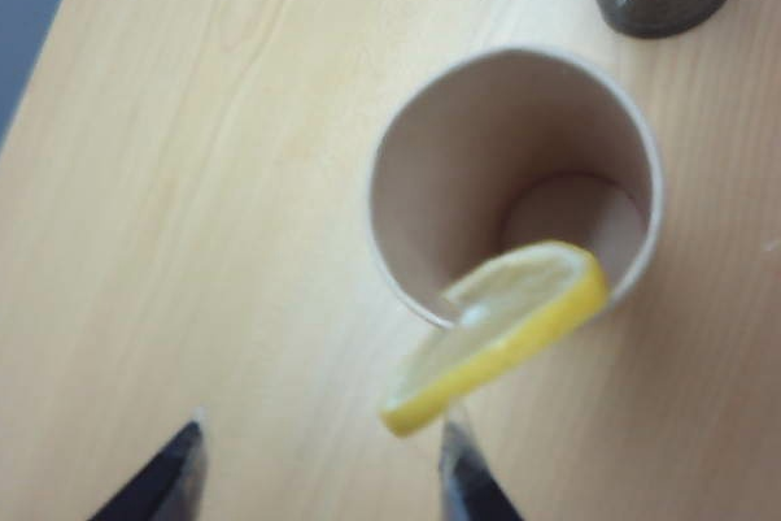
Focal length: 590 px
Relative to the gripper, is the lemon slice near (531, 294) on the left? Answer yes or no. no
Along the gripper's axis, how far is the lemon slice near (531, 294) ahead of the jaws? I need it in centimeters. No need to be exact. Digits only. 4
